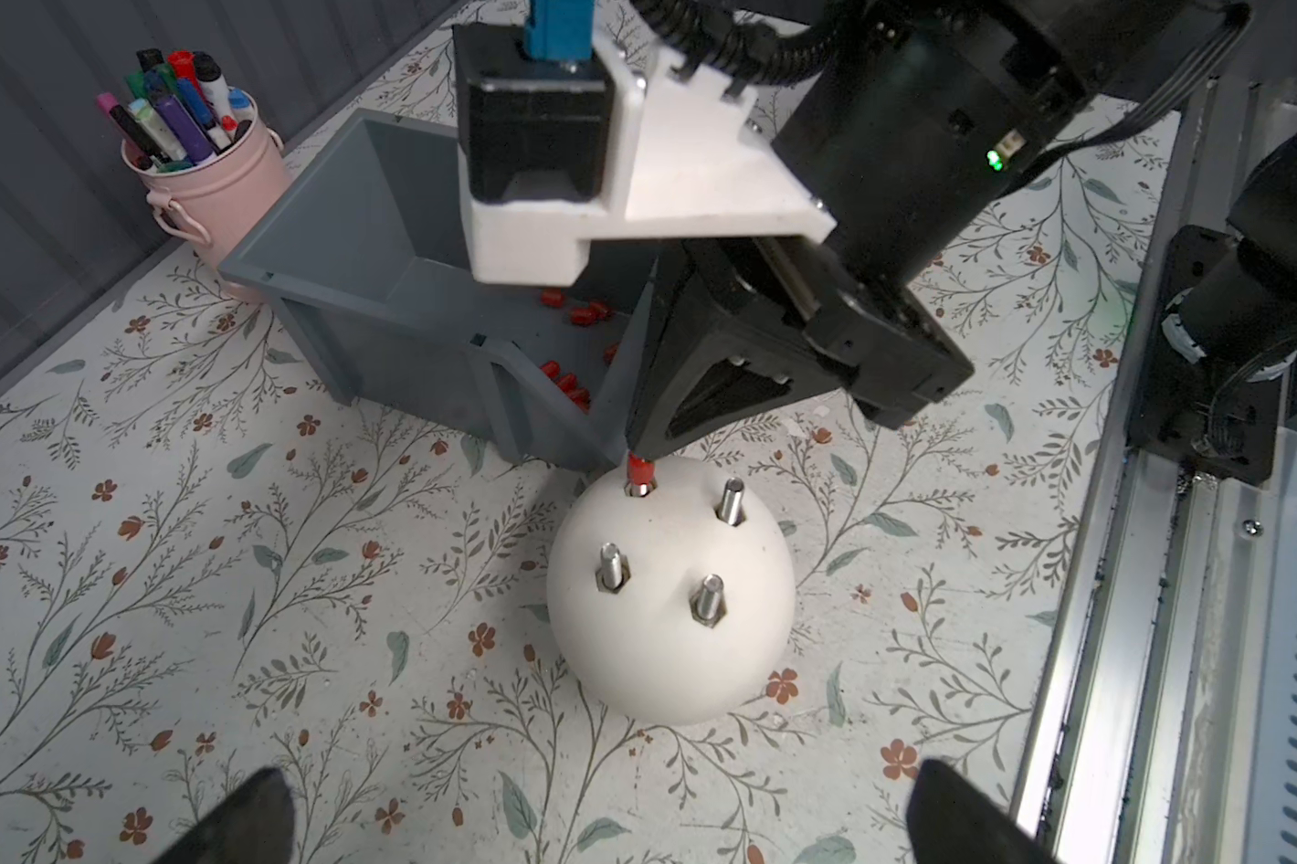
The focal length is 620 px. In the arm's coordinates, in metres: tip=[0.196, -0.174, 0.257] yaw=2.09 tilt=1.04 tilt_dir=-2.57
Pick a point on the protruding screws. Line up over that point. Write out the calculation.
Protruding screws: at (711, 598)
Where the gripper would land: (632, 848)
Offset right in the image ≈ 0.036 m
Offset up in the image ≈ 0.073 m
Image right, in the arm's axes = (cos(yaw), sin(yaw)) = (cos(2.09), sin(2.09)) = (-0.496, 0.868)
Image up, in the arm's axes = (-sin(yaw), cos(yaw)) = (-0.868, -0.496)
Move = offset right × image right + offset up × image up = 0.036 × (-0.496, 0.868) + 0.073 × (-0.868, -0.496) = (-0.081, -0.005) m
Goal = tip + move = (0.196, -0.174) + (-0.081, -0.005) = (0.115, -0.179) m
Length of the move = √((-0.081)² + (-0.005)²) = 0.081 m
Lined up already (within 0.02 m)? 0.081 ≥ 0.02, so no
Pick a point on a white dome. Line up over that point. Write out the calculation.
White dome: at (670, 650)
Where the gripper would land: (632, 848)
Offset right in the image ≈ 0.021 m
Offset up in the image ≈ 0.061 m
Image right, in the arm's axes = (cos(yaw), sin(yaw)) = (cos(2.09), sin(2.09)) = (-0.496, 0.868)
Image up, in the arm's axes = (-sin(yaw), cos(yaw)) = (-0.868, -0.496)
Move = offset right × image right + offset up × image up = 0.021 × (-0.496, 0.868) + 0.061 × (-0.868, -0.496) = (-0.063, -0.012) m
Goal = tip + move = (0.196, -0.174) + (-0.063, -0.012) = (0.133, -0.186) m
Length of the move = √((-0.063)² + (-0.012)²) = 0.064 m
Lined up already (within 0.02 m)? 0.064 ≥ 0.02, so no
